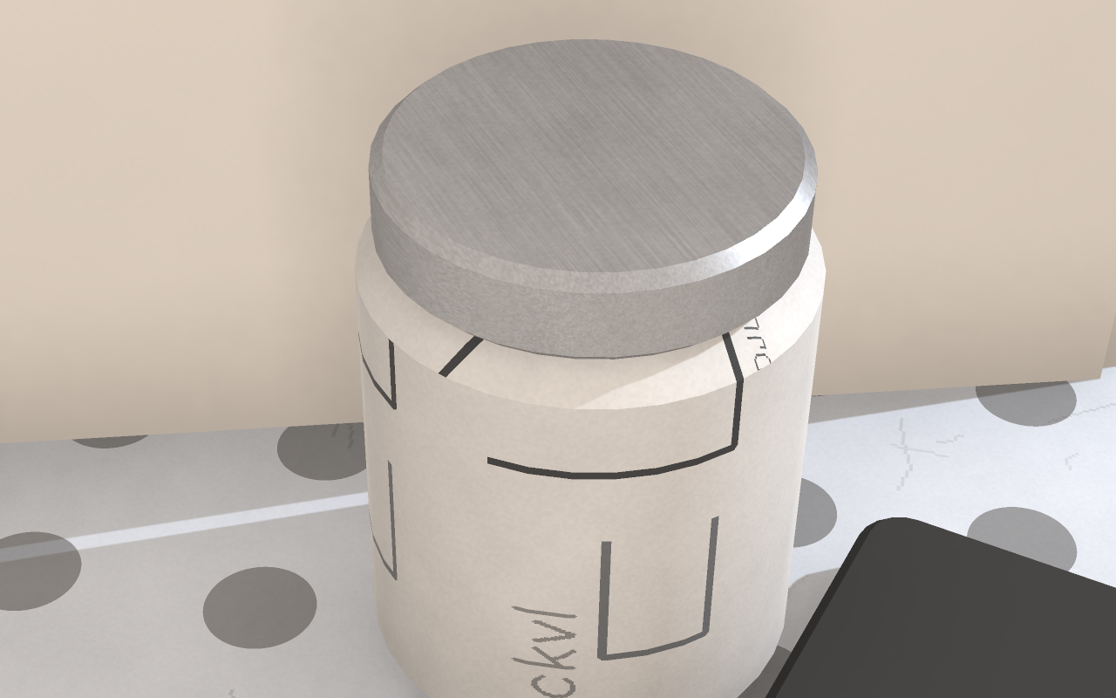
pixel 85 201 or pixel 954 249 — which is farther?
pixel 954 249

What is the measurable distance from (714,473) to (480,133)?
0.198ft

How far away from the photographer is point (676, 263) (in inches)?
10.91

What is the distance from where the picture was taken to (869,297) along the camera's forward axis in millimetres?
393

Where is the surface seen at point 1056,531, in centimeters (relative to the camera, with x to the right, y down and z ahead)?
(9.2, 3.4, 37.7)

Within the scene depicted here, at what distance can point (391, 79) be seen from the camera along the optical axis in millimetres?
351

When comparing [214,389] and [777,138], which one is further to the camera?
[214,389]

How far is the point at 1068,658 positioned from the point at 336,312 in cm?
14.5

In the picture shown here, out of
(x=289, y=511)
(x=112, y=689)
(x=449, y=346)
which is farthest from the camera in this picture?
(x=289, y=511)

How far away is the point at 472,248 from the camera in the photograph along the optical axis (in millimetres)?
279

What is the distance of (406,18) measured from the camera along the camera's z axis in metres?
0.344

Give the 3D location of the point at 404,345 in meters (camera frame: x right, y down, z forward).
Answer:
(-0.022, 0.000, 0.294)

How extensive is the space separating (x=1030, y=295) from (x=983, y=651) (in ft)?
0.285

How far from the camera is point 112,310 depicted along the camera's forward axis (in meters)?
0.375

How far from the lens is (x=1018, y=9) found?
1.168 feet

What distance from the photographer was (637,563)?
0.304 m

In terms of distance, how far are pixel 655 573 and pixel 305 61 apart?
10.8 cm

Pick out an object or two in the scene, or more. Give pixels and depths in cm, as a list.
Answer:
- jar [586, 372]: 28.5 cm
